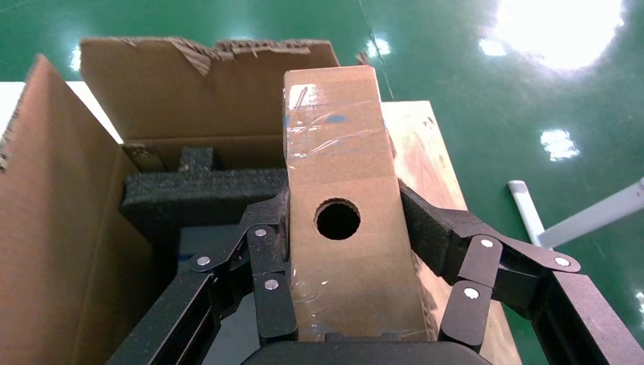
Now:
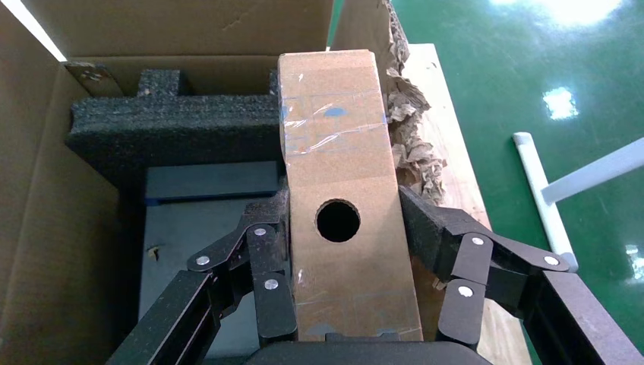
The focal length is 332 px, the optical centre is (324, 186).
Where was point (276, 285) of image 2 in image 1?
on the gripper
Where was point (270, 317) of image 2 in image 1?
on the gripper
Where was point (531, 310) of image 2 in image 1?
on the gripper
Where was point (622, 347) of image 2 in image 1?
on the gripper
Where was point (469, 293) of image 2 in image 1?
on the gripper
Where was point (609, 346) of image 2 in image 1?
on the gripper
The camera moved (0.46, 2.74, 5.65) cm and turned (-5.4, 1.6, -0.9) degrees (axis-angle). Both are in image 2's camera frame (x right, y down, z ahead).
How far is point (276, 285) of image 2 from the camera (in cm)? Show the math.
Match in image 1: it moves with the camera, so can't triangulate
Depth ~ 9.1 cm
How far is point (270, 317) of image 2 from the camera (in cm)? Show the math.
Match in image 1: it moves with the camera, so can't triangulate
Depth ~ 8.1 cm
